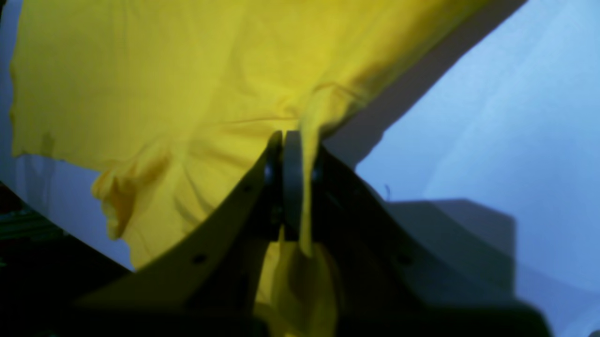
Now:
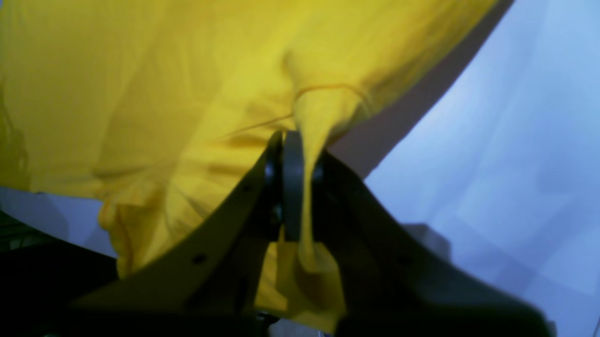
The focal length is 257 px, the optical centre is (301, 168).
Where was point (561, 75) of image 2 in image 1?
out of view
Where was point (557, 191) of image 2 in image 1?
out of view
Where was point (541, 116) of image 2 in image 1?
out of view
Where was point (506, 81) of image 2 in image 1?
out of view
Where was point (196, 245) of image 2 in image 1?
on the gripper
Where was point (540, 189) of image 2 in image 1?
out of view
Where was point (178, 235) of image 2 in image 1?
hidden
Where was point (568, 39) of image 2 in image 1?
out of view
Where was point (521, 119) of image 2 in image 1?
out of view
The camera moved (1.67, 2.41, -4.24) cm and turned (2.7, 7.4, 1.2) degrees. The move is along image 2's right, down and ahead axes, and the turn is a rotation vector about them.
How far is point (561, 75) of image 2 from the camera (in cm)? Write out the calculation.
In image 1: out of view, so can't triangulate
Estimated depth ≈ 12.4 cm
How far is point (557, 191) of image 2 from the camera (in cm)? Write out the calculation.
In image 1: out of view, so can't triangulate
Estimated depth ≈ 12.6 cm
